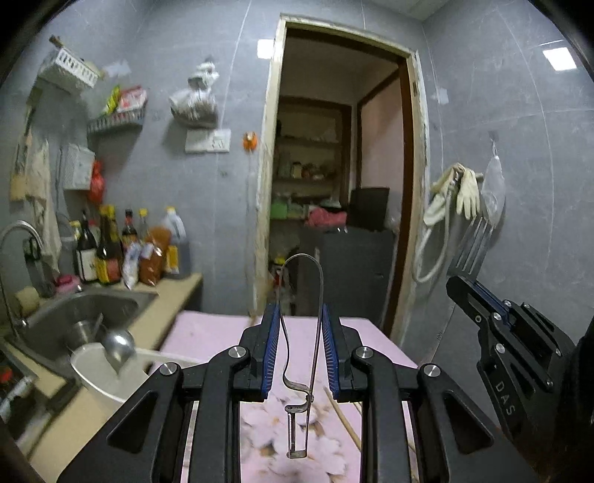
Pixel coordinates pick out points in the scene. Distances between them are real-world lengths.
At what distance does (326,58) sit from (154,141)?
1.679 metres

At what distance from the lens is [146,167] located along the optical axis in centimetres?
69.8

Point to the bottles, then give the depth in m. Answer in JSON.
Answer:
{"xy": [108, 247], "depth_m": 0.560}

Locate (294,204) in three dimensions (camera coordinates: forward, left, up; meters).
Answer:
(2.065, 0.038, 0.416)

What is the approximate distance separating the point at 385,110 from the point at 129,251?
71.09 inches

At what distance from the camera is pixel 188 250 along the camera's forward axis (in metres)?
0.750

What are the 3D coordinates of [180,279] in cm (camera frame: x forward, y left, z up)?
(71.8, 41.1, -10.2)

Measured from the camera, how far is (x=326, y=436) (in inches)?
8.65

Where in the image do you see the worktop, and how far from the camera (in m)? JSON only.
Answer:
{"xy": [163, 297], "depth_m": 0.571}

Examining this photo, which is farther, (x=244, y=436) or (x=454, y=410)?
(x=244, y=436)

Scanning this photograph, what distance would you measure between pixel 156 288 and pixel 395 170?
147.1 cm

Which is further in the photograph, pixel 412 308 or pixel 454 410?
pixel 412 308

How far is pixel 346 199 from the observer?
207.2 centimetres

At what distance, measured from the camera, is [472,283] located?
125 millimetres

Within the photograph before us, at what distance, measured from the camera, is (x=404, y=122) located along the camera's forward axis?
3.160ft

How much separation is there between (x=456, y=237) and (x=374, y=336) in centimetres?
69.2

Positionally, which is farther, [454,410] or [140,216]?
[140,216]

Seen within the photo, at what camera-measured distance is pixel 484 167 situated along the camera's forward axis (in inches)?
25.28

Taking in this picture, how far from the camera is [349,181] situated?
80.53 inches
